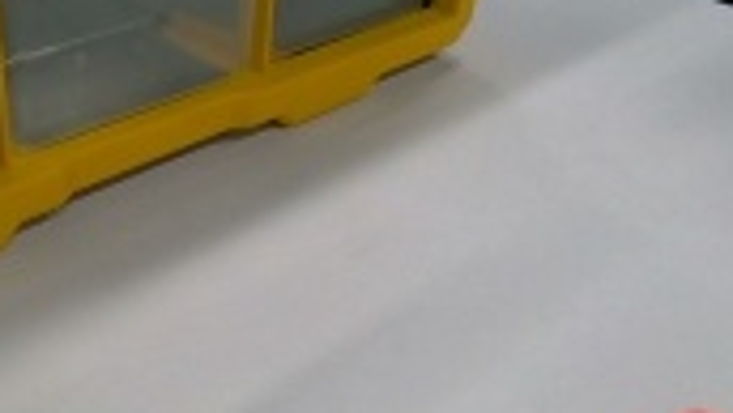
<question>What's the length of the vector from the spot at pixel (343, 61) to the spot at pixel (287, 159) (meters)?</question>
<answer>Best guess: 0.057 meters.</answer>
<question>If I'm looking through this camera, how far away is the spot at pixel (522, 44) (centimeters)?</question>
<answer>I'd say 50.8 centimeters.</answer>
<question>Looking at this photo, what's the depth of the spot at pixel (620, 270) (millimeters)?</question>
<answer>Close to 344 millimeters.</answer>
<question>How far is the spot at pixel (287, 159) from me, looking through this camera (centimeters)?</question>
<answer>Roughly 37.6 centimeters from the viewpoint.</answer>
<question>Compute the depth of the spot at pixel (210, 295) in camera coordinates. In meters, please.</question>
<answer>0.296 meters.</answer>
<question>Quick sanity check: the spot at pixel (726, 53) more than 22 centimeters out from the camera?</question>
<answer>yes</answer>
